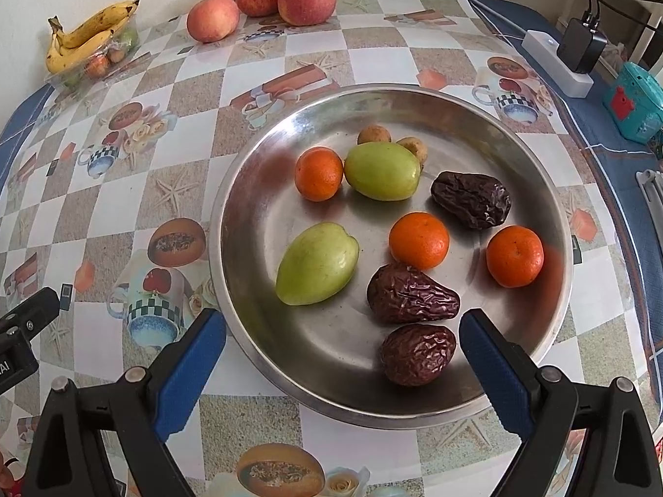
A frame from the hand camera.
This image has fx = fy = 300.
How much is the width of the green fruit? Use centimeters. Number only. 4.9
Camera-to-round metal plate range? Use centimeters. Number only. 18.6
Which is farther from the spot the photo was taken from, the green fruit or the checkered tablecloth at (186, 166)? checkered tablecloth
